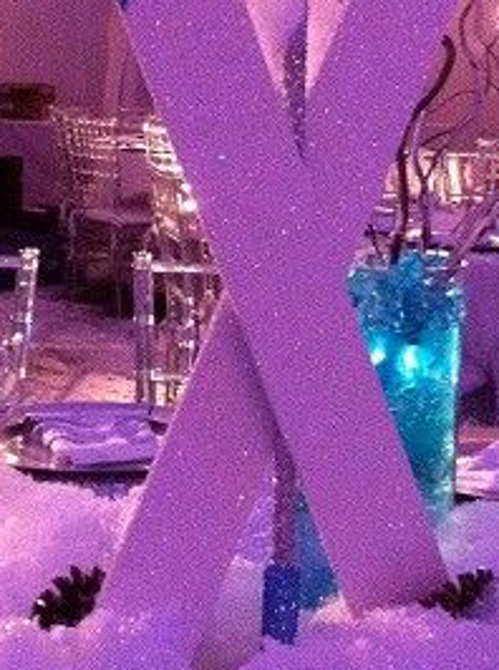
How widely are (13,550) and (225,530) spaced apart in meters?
0.16

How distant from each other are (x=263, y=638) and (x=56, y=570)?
0.15m

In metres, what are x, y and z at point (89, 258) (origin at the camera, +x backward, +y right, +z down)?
(-7.39, -0.68, -0.33)

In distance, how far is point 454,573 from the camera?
1.15 meters

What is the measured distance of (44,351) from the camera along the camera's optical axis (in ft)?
19.1

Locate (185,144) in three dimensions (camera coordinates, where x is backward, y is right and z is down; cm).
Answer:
(-98, -4, -11)

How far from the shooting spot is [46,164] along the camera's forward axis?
28.7 feet

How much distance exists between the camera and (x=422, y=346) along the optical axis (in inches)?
46.3

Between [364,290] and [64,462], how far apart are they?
483mm

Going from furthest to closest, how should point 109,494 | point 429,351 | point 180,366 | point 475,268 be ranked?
point 475,268, point 180,366, point 109,494, point 429,351

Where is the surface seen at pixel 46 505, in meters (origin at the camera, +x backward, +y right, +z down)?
(-1.26, -0.15, 0.12)

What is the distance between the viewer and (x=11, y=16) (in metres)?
10.5

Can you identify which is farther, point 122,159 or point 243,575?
point 122,159

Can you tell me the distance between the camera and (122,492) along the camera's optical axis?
5.02 ft

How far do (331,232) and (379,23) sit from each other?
0.42 feet

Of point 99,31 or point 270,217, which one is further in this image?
point 99,31

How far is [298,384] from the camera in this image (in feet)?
3.30

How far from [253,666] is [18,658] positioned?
119mm

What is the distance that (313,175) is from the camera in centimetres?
101

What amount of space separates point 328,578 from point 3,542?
0.21 metres

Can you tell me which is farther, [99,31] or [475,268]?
[99,31]

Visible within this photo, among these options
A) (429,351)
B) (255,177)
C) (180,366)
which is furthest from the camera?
(180,366)

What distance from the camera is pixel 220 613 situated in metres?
1.10
